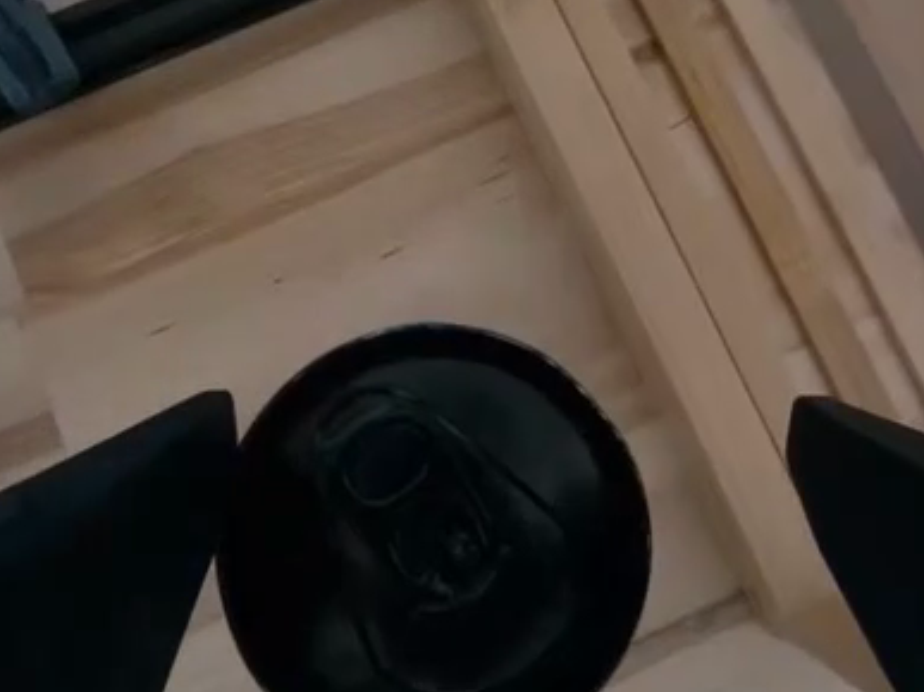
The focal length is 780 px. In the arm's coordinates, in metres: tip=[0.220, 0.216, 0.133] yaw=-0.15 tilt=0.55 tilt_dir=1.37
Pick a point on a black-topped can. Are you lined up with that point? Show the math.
Black-topped can: pixel (435, 528)
Where the gripper would land: (532, 438)
Offset right in the image ≈ -0.013 m
Offset up in the image ≈ -0.011 m
Image right, in the arm's axes = (cos(yaw), sin(yaw)) = (cos(-0.15), sin(-0.15)) = (0.989, -0.149)
Image up, in the arm's axes = (-sin(yaw), cos(yaw)) = (0.149, 0.989)
Move = offset right · image right + offset up · image up = -0.013 · (0.989, -0.149) + (-0.011) · (0.149, 0.989) = (-0.014, -0.009) m
Goal = tip + move = (0.220, 0.216) + (-0.014, -0.009) = (0.206, 0.207) m
Distance to move = √((-0.014)² + (-0.009)²) = 0.017 m
Lined up (within 0.02 m)? 0.017 < 0.02, so yes
